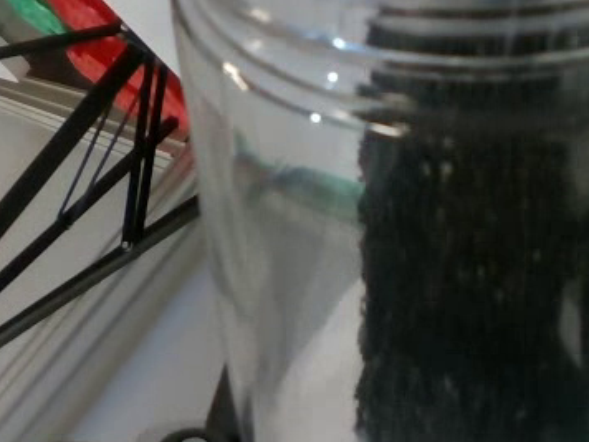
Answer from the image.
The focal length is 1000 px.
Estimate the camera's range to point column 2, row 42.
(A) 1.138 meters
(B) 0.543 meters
A
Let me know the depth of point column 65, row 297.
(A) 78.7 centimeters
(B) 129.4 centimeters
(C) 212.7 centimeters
A
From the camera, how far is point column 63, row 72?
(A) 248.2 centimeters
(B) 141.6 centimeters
B
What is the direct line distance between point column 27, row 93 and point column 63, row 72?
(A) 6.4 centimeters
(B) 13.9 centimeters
B
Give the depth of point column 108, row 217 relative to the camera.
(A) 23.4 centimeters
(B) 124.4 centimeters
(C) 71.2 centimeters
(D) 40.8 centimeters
B
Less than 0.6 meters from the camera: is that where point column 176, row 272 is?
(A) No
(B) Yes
A
